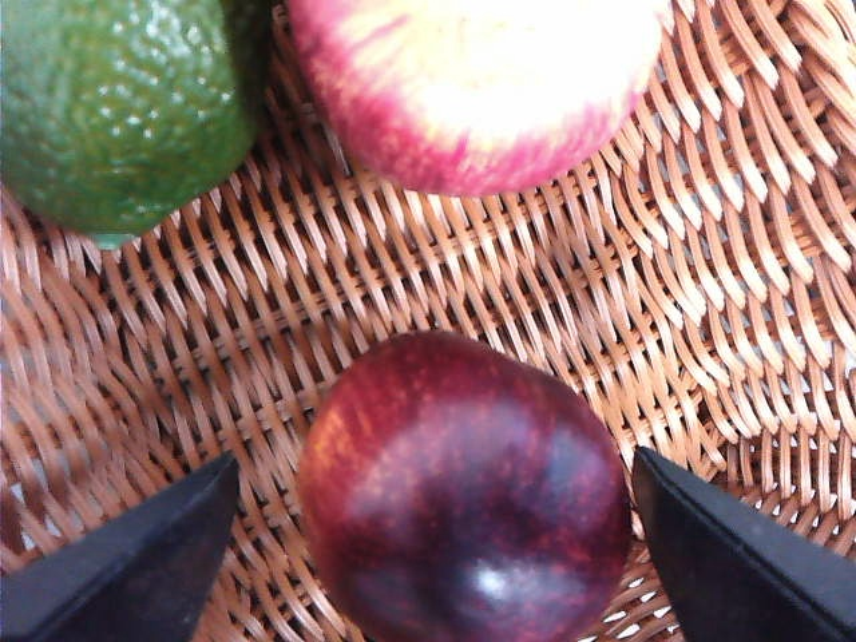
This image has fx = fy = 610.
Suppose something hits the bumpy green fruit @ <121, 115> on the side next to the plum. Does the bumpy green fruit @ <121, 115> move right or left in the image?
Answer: left
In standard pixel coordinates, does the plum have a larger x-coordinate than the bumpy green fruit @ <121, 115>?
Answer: yes
